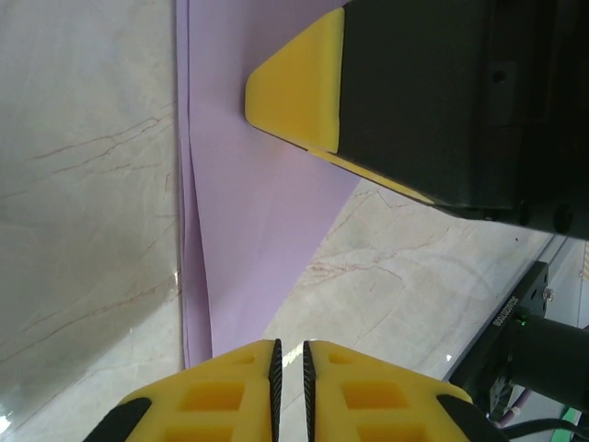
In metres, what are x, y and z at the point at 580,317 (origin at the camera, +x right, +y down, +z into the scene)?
(0.464, 0.151, 0.570)

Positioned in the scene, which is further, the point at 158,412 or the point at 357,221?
the point at 357,221

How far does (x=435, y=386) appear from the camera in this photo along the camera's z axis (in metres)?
0.066

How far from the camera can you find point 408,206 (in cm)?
19.2

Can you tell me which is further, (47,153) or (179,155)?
(179,155)

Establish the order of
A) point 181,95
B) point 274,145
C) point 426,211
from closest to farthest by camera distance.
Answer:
point 181,95
point 274,145
point 426,211

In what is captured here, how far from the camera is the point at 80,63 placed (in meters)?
0.086

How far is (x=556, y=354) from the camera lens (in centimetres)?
27.7

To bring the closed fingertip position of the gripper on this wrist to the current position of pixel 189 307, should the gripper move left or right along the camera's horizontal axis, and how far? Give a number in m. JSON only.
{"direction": "left", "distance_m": 0.033}

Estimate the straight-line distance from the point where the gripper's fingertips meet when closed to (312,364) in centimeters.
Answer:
1.7

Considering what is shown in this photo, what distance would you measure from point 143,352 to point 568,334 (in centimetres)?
32.4

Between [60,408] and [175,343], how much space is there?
0.108ft

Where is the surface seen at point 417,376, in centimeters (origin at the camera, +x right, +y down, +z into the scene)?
(2.5, 3.0, 7.0)

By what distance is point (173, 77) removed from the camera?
0.101 meters

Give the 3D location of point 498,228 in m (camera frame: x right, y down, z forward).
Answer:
(0.167, 0.005, 0.286)

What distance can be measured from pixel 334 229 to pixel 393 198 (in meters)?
0.045

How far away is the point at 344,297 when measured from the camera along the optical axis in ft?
0.550

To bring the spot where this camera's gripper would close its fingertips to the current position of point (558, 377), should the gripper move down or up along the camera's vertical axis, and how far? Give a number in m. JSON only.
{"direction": "down", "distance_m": 0.082}

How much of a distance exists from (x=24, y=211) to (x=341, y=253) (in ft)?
0.383

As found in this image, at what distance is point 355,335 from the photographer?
17.8 centimetres

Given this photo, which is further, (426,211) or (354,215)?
(426,211)

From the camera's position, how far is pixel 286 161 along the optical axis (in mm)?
132

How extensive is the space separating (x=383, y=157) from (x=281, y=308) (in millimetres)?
79

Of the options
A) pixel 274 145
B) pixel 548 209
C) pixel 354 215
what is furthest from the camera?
pixel 354 215

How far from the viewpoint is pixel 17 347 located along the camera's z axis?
8.6 centimetres

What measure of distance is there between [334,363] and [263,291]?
0.202 ft

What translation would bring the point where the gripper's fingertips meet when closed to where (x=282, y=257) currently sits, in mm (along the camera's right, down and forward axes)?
(-4, -22, 45)
